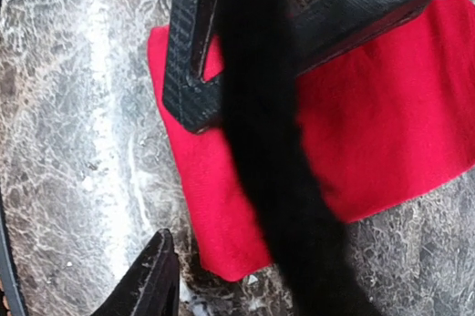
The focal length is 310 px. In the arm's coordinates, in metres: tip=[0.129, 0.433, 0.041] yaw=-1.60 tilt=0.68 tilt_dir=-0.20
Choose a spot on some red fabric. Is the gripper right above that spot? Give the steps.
Red fabric: pixel (397, 115)
Where the gripper would land: (230, 232)
Gap right in the image ≈ 0.067 m
Gap up in the image ≈ 0.040 m
Image right, in the arm's axes = (cos(yaw), sin(yaw)) = (cos(-1.60), sin(-1.60)) = (-0.029, -1.000)
Image up, in the arm's axes = (-sin(yaw), cos(yaw)) = (1.000, -0.029)
Move = gap right × image right + gap up × image up = 0.067 × (-0.029, -1.000) + 0.040 × (1.000, -0.029) = (0.038, -0.068) m
New position = tip + move = (0.129, 0.433) + (0.038, -0.068) = (0.167, 0.365) m
Distance to move = √(0.038² + (-0.068)²) = 0.078 m
Lined up (within 0.02 m)? 0.078 ≥ 0.02, so no
